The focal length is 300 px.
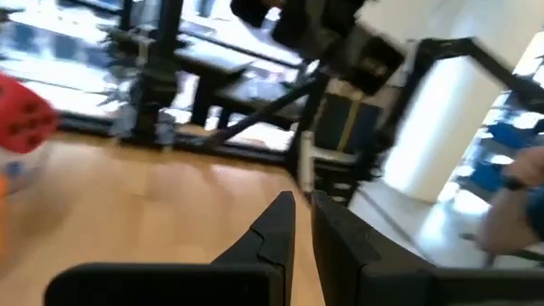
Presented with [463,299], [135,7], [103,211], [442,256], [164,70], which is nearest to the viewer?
[463,299]

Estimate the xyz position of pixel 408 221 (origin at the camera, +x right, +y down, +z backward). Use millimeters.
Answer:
(1309, 658, -2848)

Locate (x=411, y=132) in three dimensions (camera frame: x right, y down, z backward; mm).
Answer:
(1633, -241, -3460)

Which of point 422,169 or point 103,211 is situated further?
point 422,169

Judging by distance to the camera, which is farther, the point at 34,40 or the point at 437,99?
the point at 437,99

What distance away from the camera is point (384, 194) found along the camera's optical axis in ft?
10.651

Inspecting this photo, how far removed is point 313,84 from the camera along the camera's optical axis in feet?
2.278

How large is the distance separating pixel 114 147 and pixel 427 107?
344.3 cm

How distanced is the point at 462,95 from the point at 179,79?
128.97 inches

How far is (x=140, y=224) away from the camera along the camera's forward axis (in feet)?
1.449

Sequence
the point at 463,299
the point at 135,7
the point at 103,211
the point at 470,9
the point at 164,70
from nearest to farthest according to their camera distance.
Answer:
the point at 463,299, the point at 103,211, the point at 164,70, the point at 135,7, the point at 470,9

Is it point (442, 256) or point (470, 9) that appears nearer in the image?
point (442, 256)

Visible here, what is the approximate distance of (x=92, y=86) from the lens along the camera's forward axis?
2934mm

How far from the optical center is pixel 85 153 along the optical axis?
558 mm

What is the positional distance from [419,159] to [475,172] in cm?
70.9

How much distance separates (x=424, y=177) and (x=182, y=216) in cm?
346.2

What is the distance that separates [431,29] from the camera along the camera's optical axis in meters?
3.157

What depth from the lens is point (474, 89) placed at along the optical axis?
295.8 cm

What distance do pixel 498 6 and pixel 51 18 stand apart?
411.1 cm

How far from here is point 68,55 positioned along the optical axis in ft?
9.051

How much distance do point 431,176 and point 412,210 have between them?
1.722 feet

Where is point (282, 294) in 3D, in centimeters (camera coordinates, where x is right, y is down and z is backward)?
(0.2, 2.6, -5.4)

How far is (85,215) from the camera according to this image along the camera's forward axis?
0.420 m
